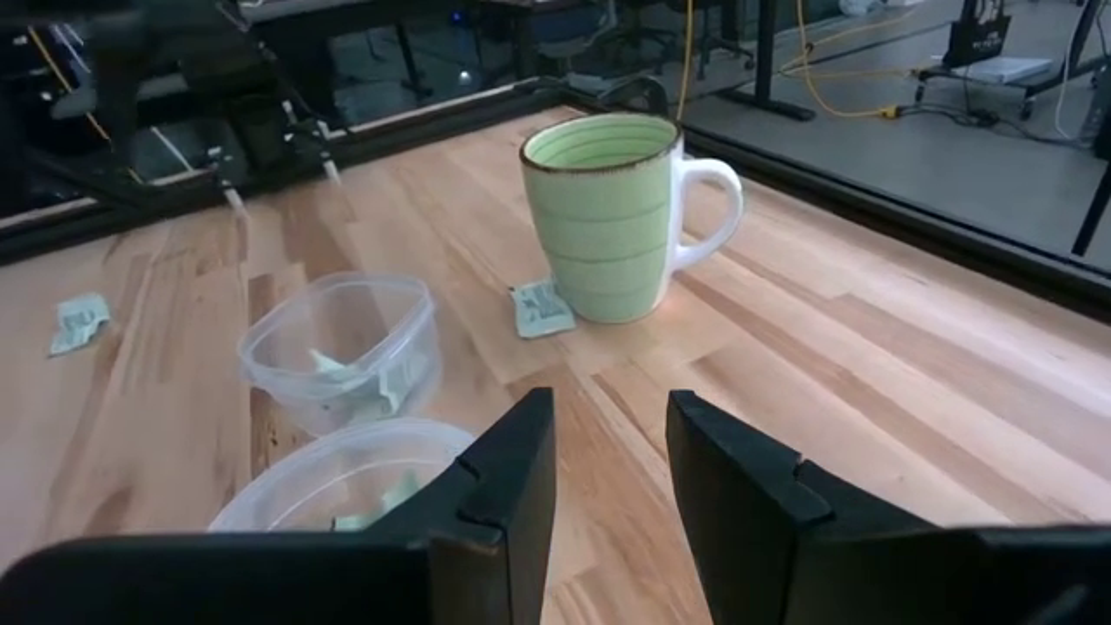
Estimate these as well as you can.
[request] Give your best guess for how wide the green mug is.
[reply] The real width of the green mug is roughly 4.4 inches.
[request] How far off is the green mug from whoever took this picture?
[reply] The green mug is at a depth of 10.6 inches.
